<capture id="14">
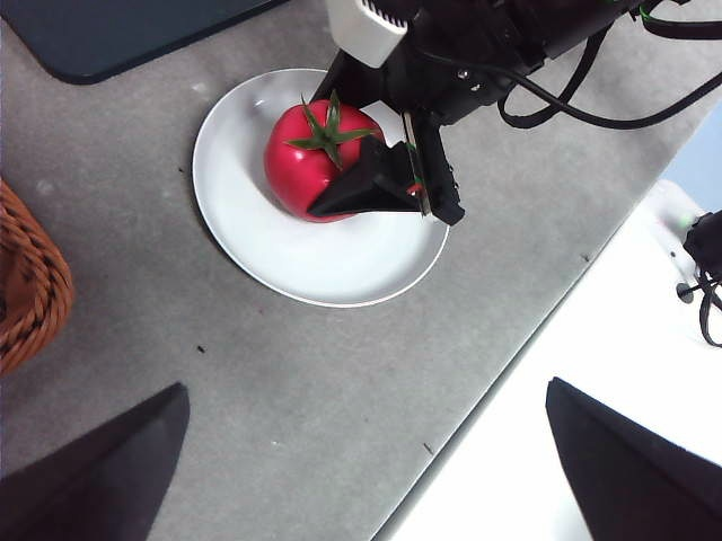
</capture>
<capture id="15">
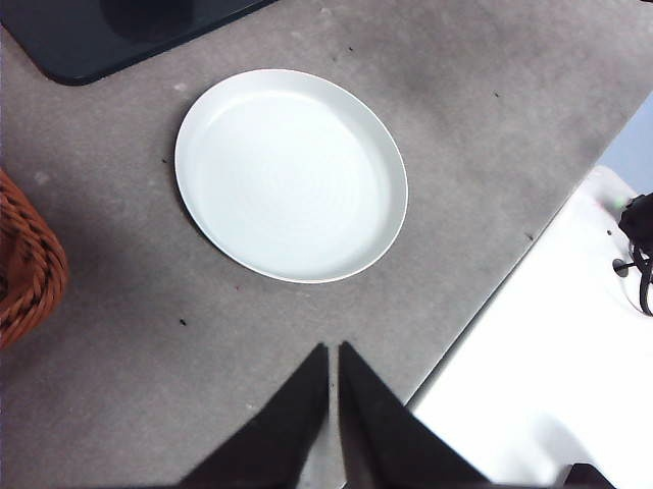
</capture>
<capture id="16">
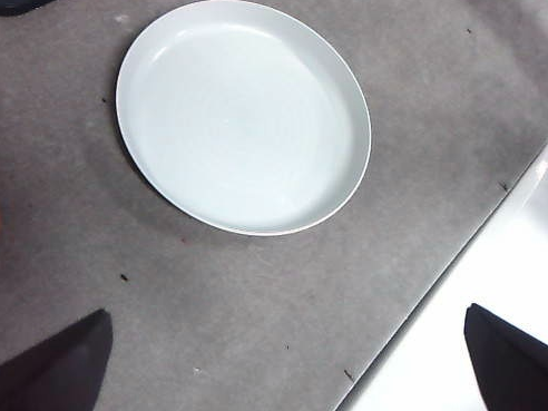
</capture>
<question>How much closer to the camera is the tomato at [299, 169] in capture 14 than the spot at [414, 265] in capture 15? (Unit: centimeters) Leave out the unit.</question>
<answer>8.1</answer>
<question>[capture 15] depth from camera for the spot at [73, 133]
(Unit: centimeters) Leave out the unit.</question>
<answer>33.1</answer>
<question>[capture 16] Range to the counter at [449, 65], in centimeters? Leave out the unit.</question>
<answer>46.2</answer>
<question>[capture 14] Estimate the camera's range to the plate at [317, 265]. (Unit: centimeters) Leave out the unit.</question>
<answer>35.1</answer>
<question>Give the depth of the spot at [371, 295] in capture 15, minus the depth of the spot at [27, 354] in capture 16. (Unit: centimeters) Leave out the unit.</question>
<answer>26.5</answer>
